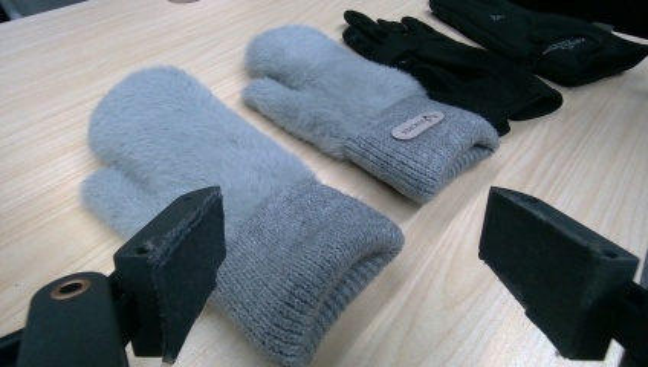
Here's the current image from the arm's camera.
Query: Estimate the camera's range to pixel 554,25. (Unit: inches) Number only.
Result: 13.1
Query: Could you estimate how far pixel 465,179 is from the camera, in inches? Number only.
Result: 8.4
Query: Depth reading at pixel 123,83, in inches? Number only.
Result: 8.8
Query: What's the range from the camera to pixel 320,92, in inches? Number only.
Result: 9.3
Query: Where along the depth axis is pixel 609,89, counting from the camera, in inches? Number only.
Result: 11.1
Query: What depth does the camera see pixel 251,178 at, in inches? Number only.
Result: 7.0
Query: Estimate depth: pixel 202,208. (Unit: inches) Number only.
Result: 3.4
